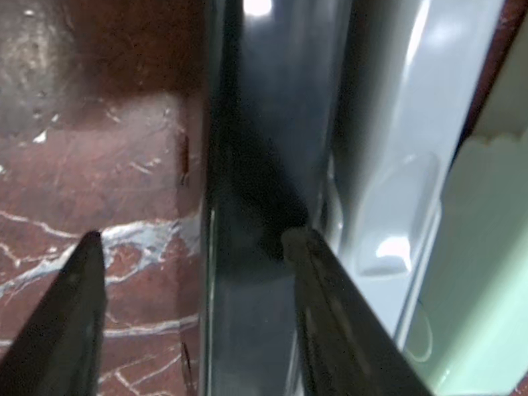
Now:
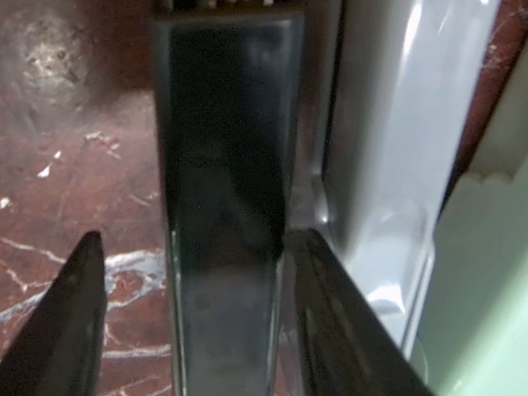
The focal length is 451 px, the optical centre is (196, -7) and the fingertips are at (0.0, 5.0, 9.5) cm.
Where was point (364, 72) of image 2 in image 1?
[377, 21]
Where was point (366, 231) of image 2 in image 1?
[372, 185]
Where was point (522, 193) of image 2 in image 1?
out of view
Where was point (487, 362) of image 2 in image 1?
[485, 337]
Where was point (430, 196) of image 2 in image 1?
[443, 143]
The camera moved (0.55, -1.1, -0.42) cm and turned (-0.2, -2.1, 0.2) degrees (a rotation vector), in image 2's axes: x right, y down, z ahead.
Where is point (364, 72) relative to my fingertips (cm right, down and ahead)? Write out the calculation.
Same point in image 1: (377, 21)
Lens distortion: small
Without the rotation = (377, 21) rotated by (0.2, 2.1, -0.2) degrees = (397, 19)
Disparity in y = 19 − 72 = -53 px
Pixels from centre = 19 − (-7) = 26 px
Depth = (focal length × move down − pixels from centre × move ahead) ÷ disparity = (451 × (-1.1) − 26 × (-0.42)) ÷ (-53) = (-496.1 − (-10.92)) ÷ (-53) = -485.18 ÷ (-53) = 9.2 cm
Right of the camera = (x − centre x) × depth ÷ focal length = (364 − 196) × 9.2 ÷ 451 = 3.4 cm
Down from the camera = (y − centre y) × depth ÷ focal length = (72 − (-7)) × 9.2 ÷ 451 = 1.6 cm
Offset = (right, down, depth) − fingertips = (3.4, 1.6, 9.2) − (0.0, 5.0, 9.5) = (3.4, -3.4, -0.3) cm
Between the fingers? no
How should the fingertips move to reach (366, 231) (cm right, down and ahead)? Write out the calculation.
Same point in image 1: (372, 185)
Lens distortion: small
Without the rotation = (372, 185) rotated by (0.2, 2.1, -0.2) degrees = (392, 185)
Disparity in y = 185 − 231 = -46 px
Pixels from centre = 185 − (-7) = 192 px
Depth = (focal length × move down − pixels from centre × move ahead) ÷ disparity = (451 × (-1.1) − 192 × (-0.42)) ÷ (-46) = (-496.1 − (-80.64)) ÷ (-46) = -415.46 ÷ (-46) = 9.0 cm
Right of the camera ≈ 3.4 cm
Down from the camera ≈ 4.5 cm
Offset = (right, down, depth) − fingertips = (3.4, 4.5, 9.0) − (0.0, 5.0, 9.5) = (3.4, -0.5, -0.5) cm
Between the fingers? maybe
